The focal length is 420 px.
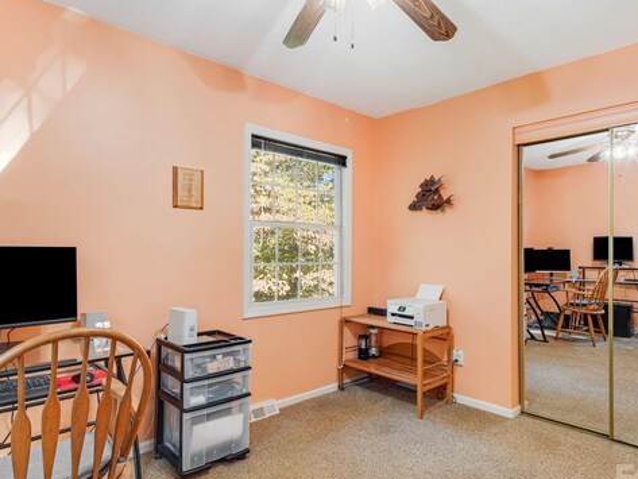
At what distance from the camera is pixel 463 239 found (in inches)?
135

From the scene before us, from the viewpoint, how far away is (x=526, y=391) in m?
3.15

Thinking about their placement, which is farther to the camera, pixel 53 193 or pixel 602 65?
pixel 602 65

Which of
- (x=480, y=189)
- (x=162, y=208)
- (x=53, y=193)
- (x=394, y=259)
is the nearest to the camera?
(x=53, y=193)

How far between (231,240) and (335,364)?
1.51 meters

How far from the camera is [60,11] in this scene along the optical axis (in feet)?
7.75

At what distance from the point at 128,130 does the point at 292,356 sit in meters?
2.04

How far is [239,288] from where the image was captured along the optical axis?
308cm

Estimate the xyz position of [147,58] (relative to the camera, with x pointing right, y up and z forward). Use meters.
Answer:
(-1.07, 1.13, 2.67)

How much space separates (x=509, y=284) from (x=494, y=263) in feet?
0.63

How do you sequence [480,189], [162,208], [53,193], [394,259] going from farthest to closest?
1. [394,259]
2. [480,189]
3. [162,208]
4. [53,193]

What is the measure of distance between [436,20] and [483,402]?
2.74 metres

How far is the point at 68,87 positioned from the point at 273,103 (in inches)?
56.0

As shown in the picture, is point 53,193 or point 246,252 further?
point 246,252

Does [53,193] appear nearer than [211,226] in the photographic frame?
Yes

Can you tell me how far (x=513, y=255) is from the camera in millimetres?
3153

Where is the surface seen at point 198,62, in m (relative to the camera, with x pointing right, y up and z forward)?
(-0.82, 1.20, 2.90)

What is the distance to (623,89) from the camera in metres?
2.69

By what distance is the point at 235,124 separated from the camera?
3086 mm

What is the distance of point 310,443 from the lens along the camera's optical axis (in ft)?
8.76

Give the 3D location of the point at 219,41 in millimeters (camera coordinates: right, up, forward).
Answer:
(-631, 1249, 2694)

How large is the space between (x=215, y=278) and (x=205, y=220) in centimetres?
41

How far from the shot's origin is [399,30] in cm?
254
